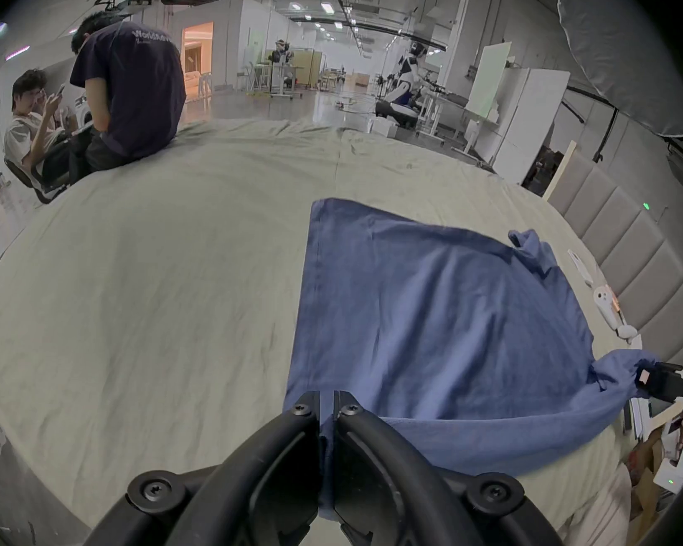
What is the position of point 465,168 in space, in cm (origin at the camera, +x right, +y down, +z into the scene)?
(48.5, -41.4, 80.2)

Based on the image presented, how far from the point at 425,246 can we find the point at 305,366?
27.1cm

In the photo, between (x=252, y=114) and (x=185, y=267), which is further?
(x=252, y=114)

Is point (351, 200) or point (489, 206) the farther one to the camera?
point (489, 206)

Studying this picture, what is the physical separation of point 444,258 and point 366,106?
5.126m

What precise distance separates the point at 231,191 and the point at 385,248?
0.293 meters

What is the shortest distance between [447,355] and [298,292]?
0.187 m

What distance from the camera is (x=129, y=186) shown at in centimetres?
37.9

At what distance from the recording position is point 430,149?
9.279 feet

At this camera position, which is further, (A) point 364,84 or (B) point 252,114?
(A) point 364,84

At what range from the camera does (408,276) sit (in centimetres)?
31.8

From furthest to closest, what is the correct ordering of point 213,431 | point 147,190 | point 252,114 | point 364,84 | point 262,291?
point 364,84 → point 252,114 → point 147,190 → point 262,291 → point 213,431

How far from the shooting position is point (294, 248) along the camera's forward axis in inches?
12.28

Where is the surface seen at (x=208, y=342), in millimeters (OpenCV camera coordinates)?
(-129, 67, 201)

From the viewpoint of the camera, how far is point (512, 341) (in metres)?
0.277

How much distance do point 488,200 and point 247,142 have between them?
2.387 ft

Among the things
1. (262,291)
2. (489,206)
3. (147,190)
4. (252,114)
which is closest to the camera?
(262,291)

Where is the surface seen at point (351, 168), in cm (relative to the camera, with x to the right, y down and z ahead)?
(2.6, -24.9, 53.5)

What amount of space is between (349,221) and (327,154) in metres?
0.309

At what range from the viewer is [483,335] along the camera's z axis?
0.890 ft

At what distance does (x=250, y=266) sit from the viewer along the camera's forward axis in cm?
27.8

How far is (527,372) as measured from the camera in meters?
0.247

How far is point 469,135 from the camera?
11.222 feet
